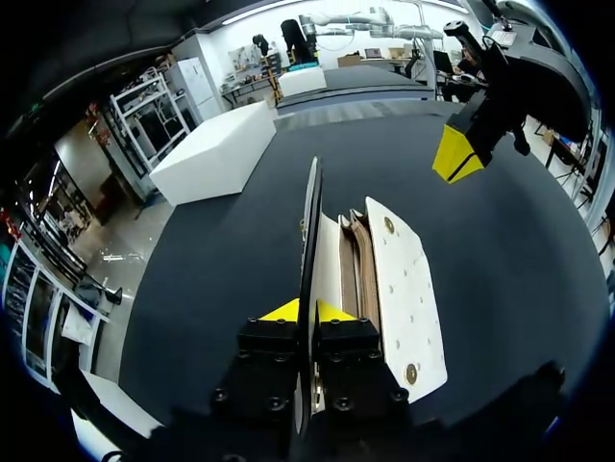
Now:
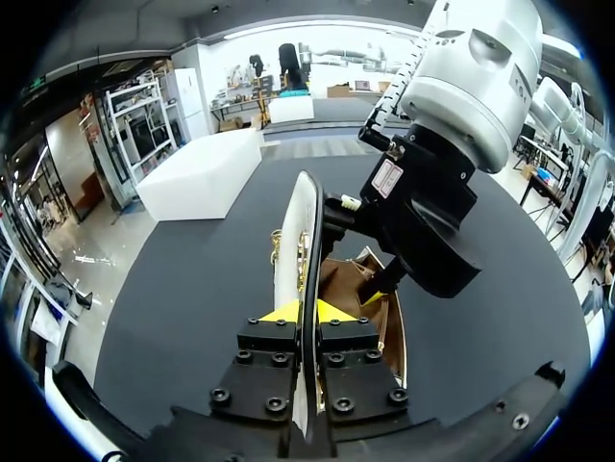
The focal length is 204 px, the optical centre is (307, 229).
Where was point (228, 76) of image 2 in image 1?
[234, 59]
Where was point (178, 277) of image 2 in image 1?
[197, 257]
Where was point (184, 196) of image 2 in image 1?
[199, 176]
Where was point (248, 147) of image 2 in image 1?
[260, 120]
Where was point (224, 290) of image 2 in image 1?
[243, 264]
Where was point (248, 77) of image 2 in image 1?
[254, 57]
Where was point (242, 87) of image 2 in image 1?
[250, 67]
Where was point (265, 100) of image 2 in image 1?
[276, 77]
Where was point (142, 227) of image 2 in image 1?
[165, 216]
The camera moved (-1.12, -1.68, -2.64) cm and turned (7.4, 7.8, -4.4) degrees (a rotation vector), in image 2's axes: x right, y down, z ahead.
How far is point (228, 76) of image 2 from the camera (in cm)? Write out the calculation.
In image 1: (234, 59)
Lens distortion: too large to triangulate
Estimated depth ≈ 400.6 cm
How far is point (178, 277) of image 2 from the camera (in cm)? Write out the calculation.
In image 1: (197, 257)
Lens distortion: too large to triangulate
Estimated depth ≈ 38.2 cm
